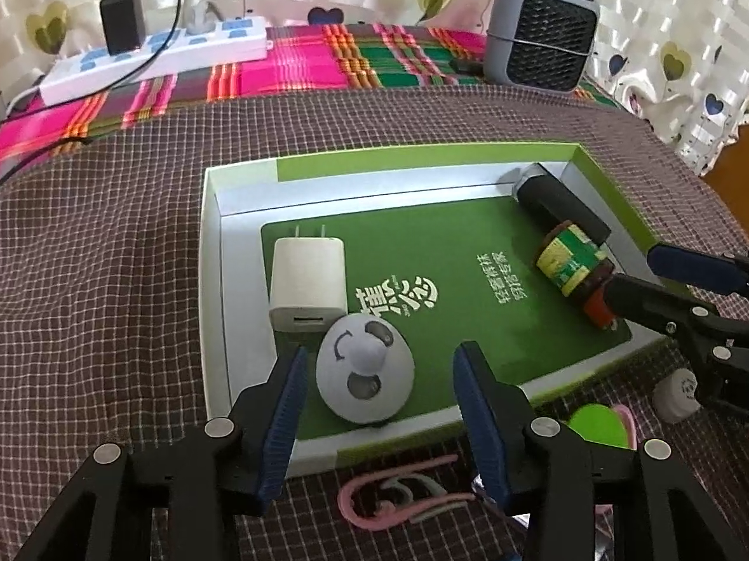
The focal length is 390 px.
Input: If a plate must go to the right of both the white power strip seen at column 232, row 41 and the pink clip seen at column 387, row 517 in the image, which one must it go beside, the pink clip or the white power strip?
Output: The pink clip
Input: If the goal is to get the white power strip farther from the photo's vertical midline, should I tap its left or right side?
Output: Right
Input: Towing the pink clip and the white power strip away from the lens together, is the pink clip the trailing one?
Output: Yes
